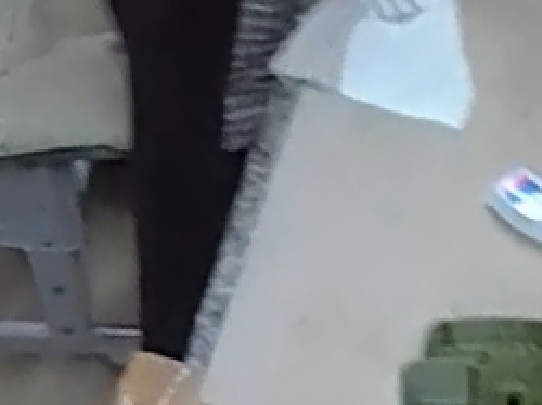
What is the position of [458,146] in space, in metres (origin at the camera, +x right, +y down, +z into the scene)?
(0.122, -0.037, 0.798)

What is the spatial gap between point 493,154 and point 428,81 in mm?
74

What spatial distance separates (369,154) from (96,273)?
860 millimetres

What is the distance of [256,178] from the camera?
2.604 feet

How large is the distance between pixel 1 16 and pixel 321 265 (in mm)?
568

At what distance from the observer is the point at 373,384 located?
2.301ft

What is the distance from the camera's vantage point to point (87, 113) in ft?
3.616

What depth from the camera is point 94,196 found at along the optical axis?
1531 mm

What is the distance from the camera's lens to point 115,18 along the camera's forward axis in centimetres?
119.3

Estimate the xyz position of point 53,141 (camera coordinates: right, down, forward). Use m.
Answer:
(-0.189, -0.054, 1.098)

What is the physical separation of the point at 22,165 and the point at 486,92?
552 millimetres

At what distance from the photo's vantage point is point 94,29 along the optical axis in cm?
119.4

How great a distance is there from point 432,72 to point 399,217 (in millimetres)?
119

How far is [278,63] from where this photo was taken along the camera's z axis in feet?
2.806

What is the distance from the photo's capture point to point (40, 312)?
1.429 metres

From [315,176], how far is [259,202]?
42 mm

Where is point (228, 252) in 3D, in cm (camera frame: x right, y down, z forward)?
(-2.5, 3.0, 76.0)

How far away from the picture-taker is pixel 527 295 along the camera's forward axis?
2.424 ft
